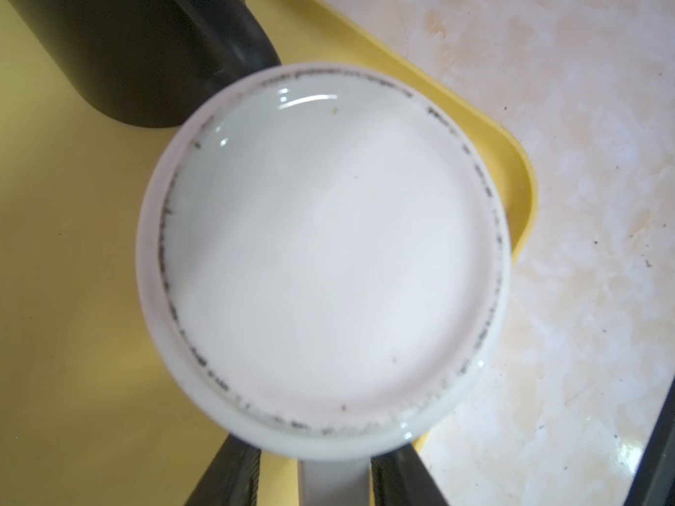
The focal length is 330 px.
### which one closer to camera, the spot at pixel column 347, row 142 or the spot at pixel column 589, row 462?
spot at pixel column 347, row 142

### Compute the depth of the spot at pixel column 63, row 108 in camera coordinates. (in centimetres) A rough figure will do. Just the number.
13

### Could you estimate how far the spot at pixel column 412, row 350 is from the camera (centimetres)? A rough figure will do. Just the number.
7

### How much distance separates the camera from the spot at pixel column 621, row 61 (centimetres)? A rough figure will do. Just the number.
20

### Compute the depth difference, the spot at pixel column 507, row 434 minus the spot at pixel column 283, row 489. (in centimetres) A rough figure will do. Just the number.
2

